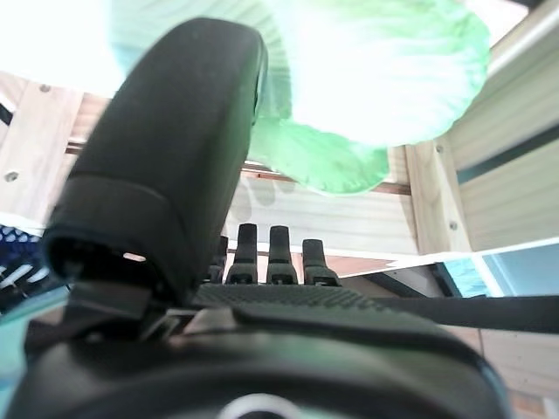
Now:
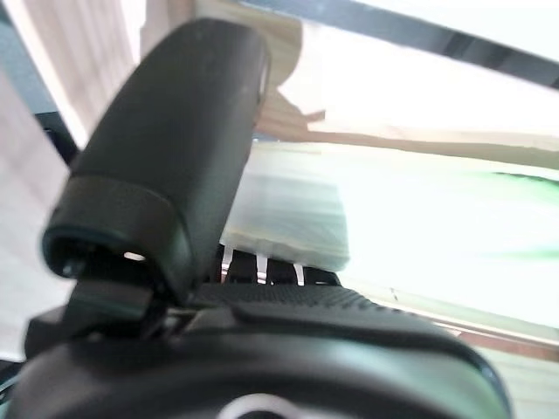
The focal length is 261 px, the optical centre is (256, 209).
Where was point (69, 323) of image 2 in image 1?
on the gripper
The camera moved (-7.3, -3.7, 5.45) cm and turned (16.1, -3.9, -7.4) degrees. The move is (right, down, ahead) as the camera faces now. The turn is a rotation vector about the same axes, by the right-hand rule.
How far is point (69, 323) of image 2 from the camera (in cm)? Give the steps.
Match in image 1: it moves with the camera, so can't triangulate
Estimated depth ≈ 4.6 cm
